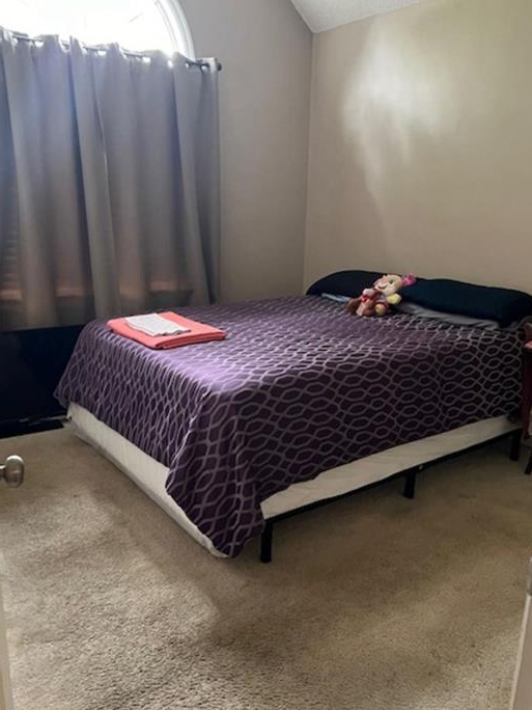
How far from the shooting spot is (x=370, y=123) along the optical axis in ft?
12.6

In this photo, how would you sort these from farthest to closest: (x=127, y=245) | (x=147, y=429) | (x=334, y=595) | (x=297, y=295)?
(x=297, y=295) → (x=127, y=245) → (x=147, y=429) → (x=334, y=595)

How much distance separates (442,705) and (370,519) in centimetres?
91

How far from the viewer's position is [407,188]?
3.66 m

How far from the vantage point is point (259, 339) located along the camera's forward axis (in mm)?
2662

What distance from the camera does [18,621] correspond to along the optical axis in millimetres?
1806

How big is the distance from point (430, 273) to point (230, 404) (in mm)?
2083

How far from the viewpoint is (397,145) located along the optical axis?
368 centimetres

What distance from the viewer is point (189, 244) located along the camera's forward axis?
12.2 ft

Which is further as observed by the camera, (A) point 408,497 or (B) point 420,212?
(B) point 420,212

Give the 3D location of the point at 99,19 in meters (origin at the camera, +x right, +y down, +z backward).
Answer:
(-0.99, -2.00, -3.48)

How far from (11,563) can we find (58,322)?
5.51 feet

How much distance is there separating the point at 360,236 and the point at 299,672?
2.98m

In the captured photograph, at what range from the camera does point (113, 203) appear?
347 centimetres

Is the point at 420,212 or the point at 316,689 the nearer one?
the point at 316,689

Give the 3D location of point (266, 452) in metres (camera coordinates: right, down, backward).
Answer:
(0.00, 0.33, -2.01)

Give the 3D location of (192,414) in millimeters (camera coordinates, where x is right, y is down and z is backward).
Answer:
(-261, 212, -2074)

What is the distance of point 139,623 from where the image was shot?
71.7 inches

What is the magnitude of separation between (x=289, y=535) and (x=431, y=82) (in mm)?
2684

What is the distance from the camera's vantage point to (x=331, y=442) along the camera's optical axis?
2.19 meters

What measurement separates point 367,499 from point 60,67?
2.75 metres

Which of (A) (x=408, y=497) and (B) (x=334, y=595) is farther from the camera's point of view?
(A) (x=408, y=497)

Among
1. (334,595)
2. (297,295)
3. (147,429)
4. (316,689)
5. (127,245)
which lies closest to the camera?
(316,689)
